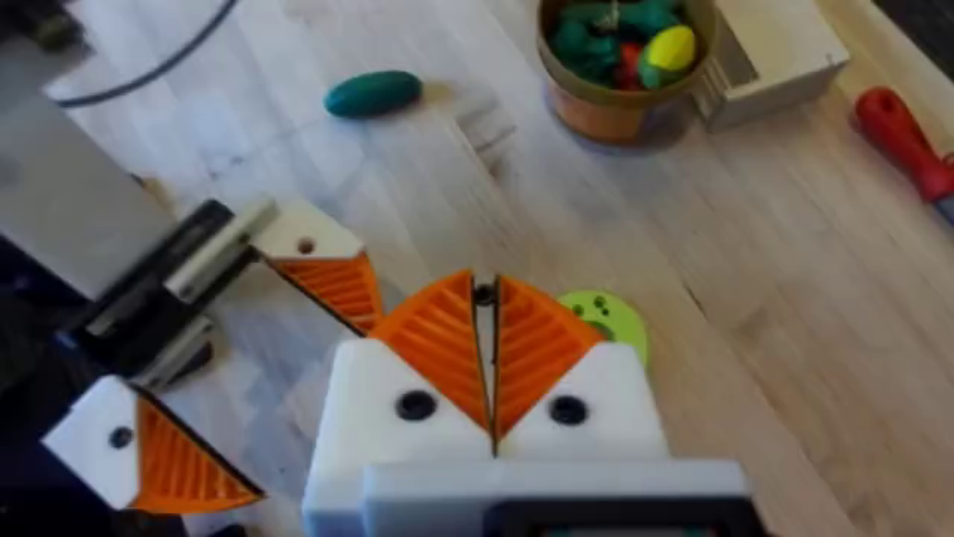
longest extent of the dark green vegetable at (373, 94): 3.7 inches
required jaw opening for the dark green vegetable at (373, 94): 1.6 inches
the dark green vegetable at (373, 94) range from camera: 19.7 inches
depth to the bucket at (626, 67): 17.6 inches
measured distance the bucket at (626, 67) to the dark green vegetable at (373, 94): 8.8 inches
